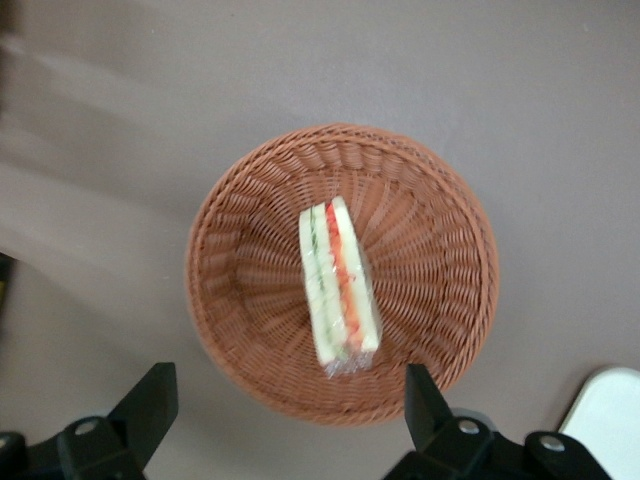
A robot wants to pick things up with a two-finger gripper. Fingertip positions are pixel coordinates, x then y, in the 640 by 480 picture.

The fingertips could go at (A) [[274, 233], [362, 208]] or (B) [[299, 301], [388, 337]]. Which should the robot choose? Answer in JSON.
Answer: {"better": "B", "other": "off_balance"}

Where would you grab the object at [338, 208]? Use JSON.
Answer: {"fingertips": [[296, 323], [391, 299]]}

